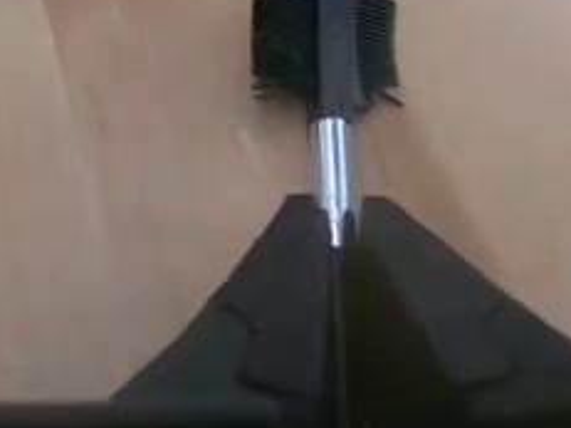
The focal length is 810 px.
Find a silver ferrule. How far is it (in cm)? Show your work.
Position in the image: (334, 142)
Opposite edges: (331, 119), (337, 245)
Size in pixels = √((337 - 331)² + (245 - 119)²) = 126 px
Physical size ≈ 1.5 cm
Distance = focal length × physical size / size in pixels = 810 × 1.5 / 126 = 9.6 cm
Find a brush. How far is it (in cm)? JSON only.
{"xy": [325, 65], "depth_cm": 10.1}
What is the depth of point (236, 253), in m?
0.090
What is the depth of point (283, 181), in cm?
9.5
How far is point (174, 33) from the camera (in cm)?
10.3
